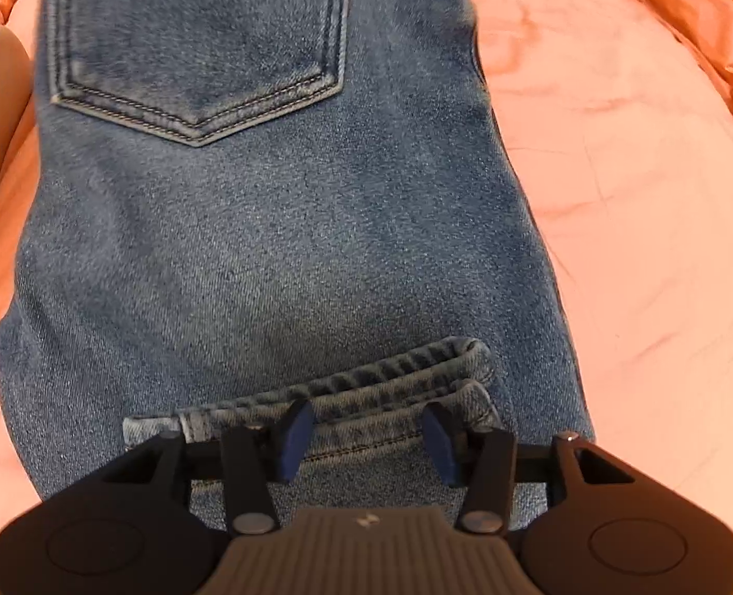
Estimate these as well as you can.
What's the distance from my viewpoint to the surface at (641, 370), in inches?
7.8in
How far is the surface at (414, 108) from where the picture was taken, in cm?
18.9cm
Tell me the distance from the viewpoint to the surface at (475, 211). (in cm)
16.8cm
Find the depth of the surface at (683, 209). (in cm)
23.6cm
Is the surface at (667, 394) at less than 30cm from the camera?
yep
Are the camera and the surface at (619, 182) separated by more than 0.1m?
yep
